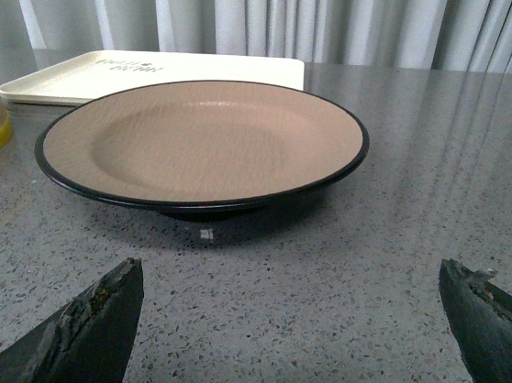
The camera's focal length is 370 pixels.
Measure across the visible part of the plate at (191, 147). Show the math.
Real span: about 20.6 cm
Edge pixels: (36, 156), (368, 137)
Span in pixels = sqrt((368 - 36)^2 + (156 - 137)^2) = 333 px
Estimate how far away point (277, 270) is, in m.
0.206
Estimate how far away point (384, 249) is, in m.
0.225
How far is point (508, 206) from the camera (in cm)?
27.1
